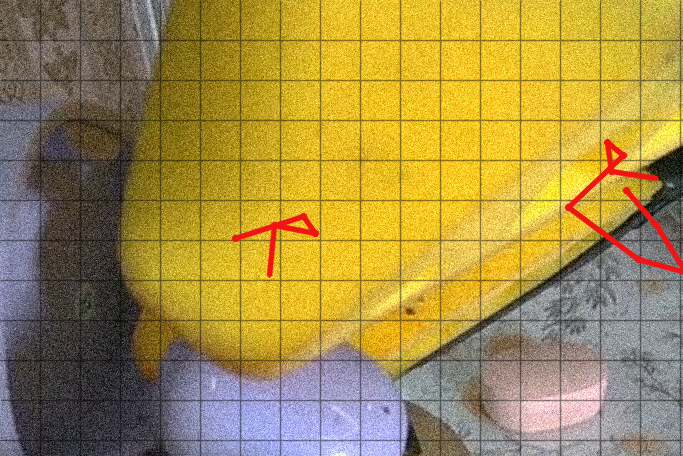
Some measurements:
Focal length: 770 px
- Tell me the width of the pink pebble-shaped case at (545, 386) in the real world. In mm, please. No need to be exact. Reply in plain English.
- roughly 57 millimetres
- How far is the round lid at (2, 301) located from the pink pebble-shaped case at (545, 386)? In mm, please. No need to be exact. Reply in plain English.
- Close to 337 millimetres.
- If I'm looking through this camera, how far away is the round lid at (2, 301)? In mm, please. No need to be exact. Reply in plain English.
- Roughly 57 millimetres.
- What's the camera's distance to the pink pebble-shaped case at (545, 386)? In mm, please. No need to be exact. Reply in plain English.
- Close to 357 millimetres.
